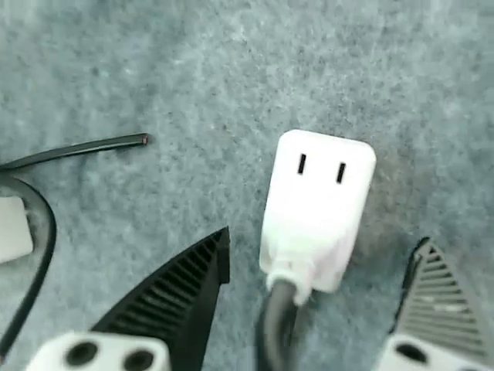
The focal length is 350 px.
what length is the white outlet socket at column 316, row 204
A rough figure will do. Write numbers in words. -> six centimetres
Let me know the depth of the white outlet socket at column 316, row 204. A rough figure will do. Write numbers in words. -> eleven centimetres
Looking at the picture, what's the actual width of the white outlet socket at column 316, row 204? A rough figure will do. Write numbers in words. -> three centimetres
